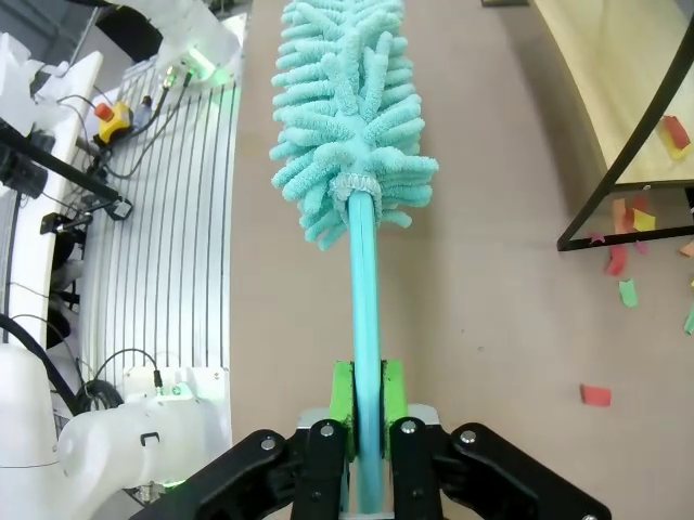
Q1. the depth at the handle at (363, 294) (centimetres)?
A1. 13.7 centimetres

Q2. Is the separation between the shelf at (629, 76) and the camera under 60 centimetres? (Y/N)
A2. Y

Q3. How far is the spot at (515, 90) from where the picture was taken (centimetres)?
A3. 43.7 centimetres

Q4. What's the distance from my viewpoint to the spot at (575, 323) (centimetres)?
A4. 36.1 centimetres

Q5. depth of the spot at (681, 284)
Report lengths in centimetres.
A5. 33.0 centimetres

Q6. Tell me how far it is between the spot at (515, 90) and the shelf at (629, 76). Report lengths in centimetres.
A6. 20.7 centimetres

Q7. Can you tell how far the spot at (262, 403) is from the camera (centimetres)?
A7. 43.3 centimetres

